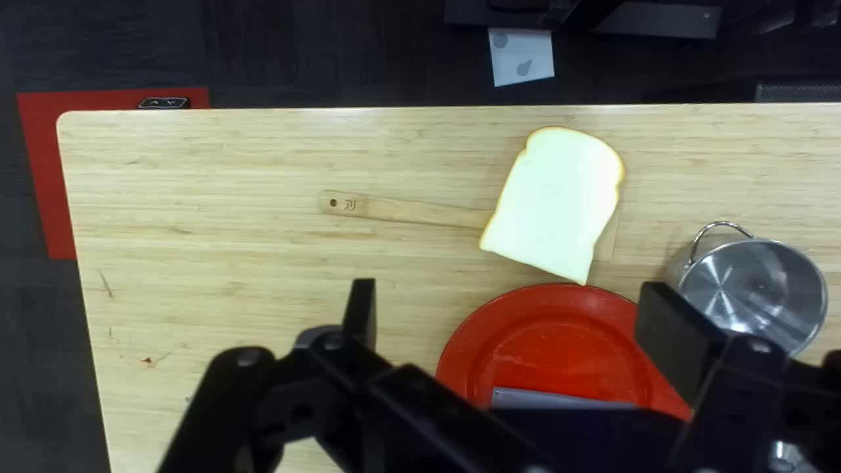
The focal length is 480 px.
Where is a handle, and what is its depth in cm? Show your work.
Position in the image: (349, 204)
Edges: (319, 200), (488, 220)
Size in pixels = √((488 - 319)² + (220 - 200)²) = 170 px
Actual size ≈ 18.1 cm
Distance = focal length × actual size / size in pixels = 480 × 18.1 / 170 = 51.1 cm
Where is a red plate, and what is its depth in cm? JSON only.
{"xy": [544, 340], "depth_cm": 51.0}
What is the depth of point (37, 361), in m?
1.695
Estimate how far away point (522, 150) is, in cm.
47.1
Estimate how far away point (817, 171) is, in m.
0.440
